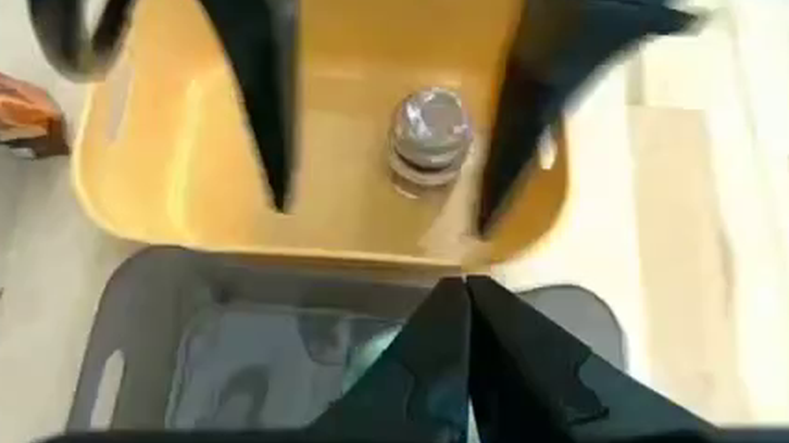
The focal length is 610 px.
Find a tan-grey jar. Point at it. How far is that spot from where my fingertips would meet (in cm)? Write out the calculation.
Where the fingertips would meet: at (461, 310), depth ≈ 10.9 cm
Tan-grey jar: at (430, 136), depth ≈ 28.1 cm
Forward = object depth - fingertip depth = 28.1 - 10.9 = 17.2 cm
Right of the fingertips ≈ 0.2 cm
Down from the fingertips ≈ -5.2 cm
Total distance = √(forward² + right² + down²) = √(17.2² + 0.2² + (-5.2)²) = 18.0 cm
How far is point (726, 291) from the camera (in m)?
0.332
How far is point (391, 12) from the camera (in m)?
0.318
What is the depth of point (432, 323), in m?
0.086
